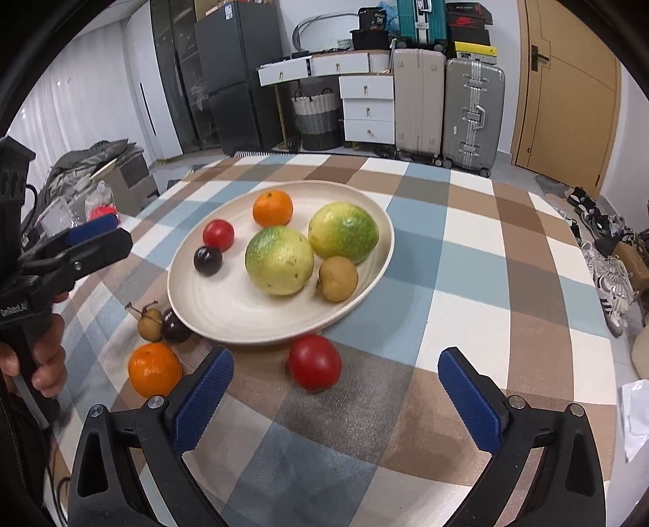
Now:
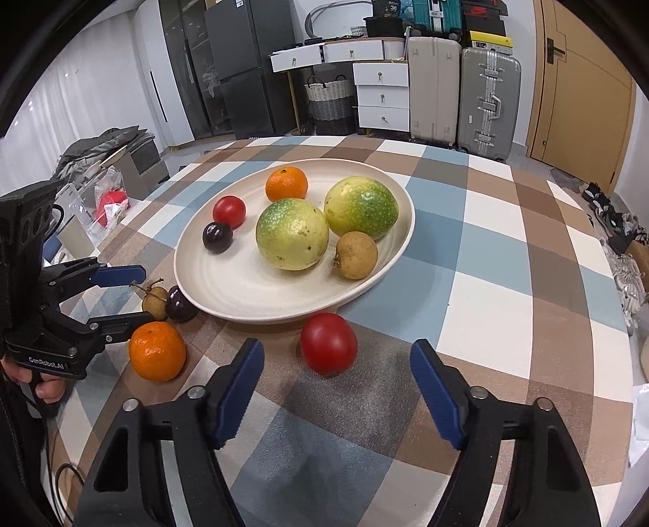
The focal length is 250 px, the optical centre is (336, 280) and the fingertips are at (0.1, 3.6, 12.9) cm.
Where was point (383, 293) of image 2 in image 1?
[365, 314]
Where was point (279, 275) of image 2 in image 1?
[268, 299]
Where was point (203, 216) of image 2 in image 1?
[194, 238]
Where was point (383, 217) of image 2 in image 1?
[363, 241]
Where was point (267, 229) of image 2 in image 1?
[256, 258]
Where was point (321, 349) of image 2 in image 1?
[308, 367]
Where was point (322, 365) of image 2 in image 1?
[309, 382]
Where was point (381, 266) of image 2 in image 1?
[363, 288]
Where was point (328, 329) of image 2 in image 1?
[313, 349]
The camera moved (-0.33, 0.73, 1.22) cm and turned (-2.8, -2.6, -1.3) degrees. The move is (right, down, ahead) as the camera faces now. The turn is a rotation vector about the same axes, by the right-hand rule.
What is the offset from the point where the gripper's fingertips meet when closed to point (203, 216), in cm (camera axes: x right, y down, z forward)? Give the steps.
In image 1: (194, 238)
Lens distortion: too large to triangulate
Depth: about 22.7 cm
Right of the camera: about -13.9 cm
Down from the camera: about -6.7 cm
From the fingertips = (right, down, depth) - fingertips = (-13.9, -6.7, 22.7) - (0.1, 3.6, 12.9) = (-14.0, -10.3, 9.8) cm
Between the fingers? no
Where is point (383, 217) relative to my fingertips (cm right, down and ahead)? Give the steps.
In image 1: (363, 241)
Lens distortion: too large to triangulate
Depth: about 17.3 cm
Right of the camera = (x - centre x) * depth / focal length = (383 - 336) * 17.3 / 250 = 3.3 cm
Down from the camera = (y - centre y) * depth / focal length = (217 - 280) * 17.3 / 250 = -4.4 cm
From the fingertips = (right, down, depth) - fingertips = (3.3, -4.4, 17.3) - (0.1, 3.6, 12.9) = (3.2, -8.0, 4.4) cm
Between the fingers? no
